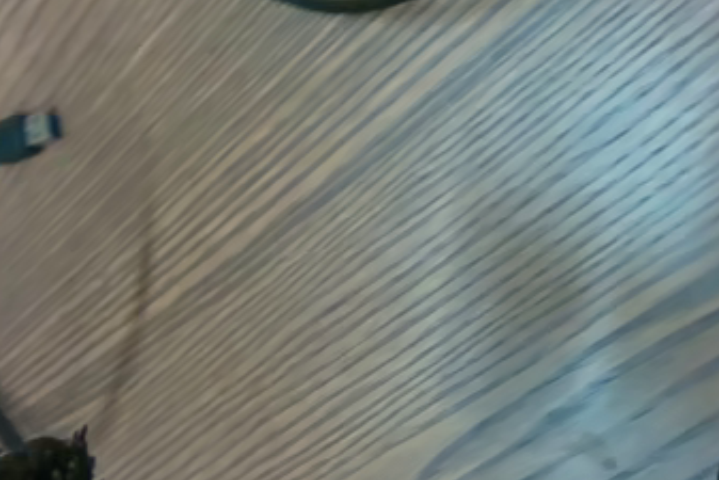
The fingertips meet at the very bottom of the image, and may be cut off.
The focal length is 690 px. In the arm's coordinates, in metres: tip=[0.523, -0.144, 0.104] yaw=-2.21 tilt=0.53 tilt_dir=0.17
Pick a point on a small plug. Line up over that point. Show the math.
Small plug: pixel (16, 139)
Going straight down, the gripper lands at: (558, 324)
Error right in the image ≈ -0.224 m
Error up in the image ≈ 0.054 m
Image right, in the arm's axes = (cos(yaw), sin(yaw)) = (cos(-2.21), sin(-2.21)) = (-0.597, -0.803)
Image up, in the arm's axes = (-sin(yaw), cos(yaw)) = (0.803, -0.597)
Move = error right × image right + error up × image up = -0.224 × (-0.597, -0.803) + 0.054 × (0.803, -0.597) = (0.177, 0.148) m
Goal = tip + move = (0.523, -0.144) + (0.177, 0.148) = (0.700, 0.004) m
Length of the move = √(0.177² + 0.148²) = 0.231 m
Lined up to begin with (within 0.02 m)? 0.231 ≥ 0.02, so no
